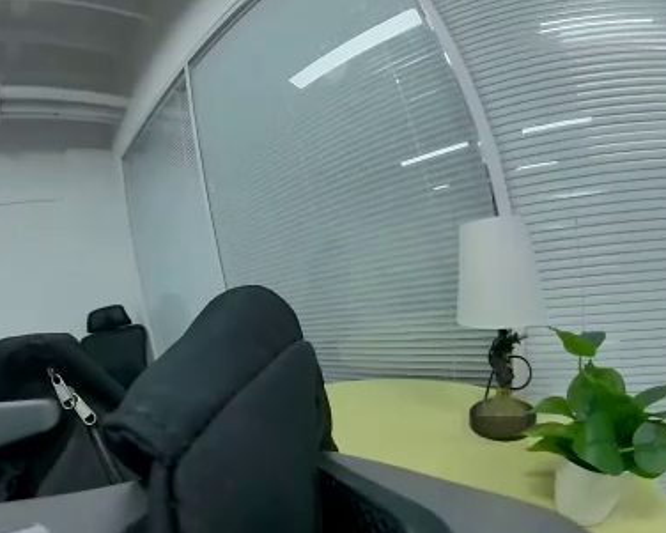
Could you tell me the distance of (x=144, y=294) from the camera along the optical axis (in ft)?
5.758

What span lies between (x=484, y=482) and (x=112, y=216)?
268.6cm

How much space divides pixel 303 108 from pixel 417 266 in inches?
26.52

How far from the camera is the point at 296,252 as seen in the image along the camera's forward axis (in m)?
0.971

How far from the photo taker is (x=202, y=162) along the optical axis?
1222 mm

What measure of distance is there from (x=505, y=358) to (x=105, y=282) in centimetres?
245.2

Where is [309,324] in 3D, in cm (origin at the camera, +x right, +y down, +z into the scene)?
(-8.6, 21.4, 96.4)

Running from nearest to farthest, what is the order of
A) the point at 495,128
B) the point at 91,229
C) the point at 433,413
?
the point at 433,413 → the point at 495,128 → the point at 91,229

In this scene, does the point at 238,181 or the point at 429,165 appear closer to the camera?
the point at 429,165

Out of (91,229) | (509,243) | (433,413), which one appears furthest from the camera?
(91,229)

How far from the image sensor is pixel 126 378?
151.9 cm

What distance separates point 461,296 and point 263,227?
0.795m

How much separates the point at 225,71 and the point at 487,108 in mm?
1136

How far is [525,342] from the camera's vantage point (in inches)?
24.09

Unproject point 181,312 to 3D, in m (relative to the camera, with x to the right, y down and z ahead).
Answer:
(-0.922, 0.263, 1.454)

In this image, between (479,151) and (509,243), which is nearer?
(509,243)

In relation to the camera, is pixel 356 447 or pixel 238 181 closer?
pixel 356 447

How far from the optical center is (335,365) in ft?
3.002

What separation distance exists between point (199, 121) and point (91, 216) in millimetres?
1390

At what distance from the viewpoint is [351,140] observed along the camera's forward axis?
83.7 centimetres

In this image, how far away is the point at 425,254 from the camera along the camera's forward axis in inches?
29.40

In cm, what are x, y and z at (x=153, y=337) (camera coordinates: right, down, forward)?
(-140.4, 52.4, 175.8)

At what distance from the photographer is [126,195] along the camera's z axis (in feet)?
5.959
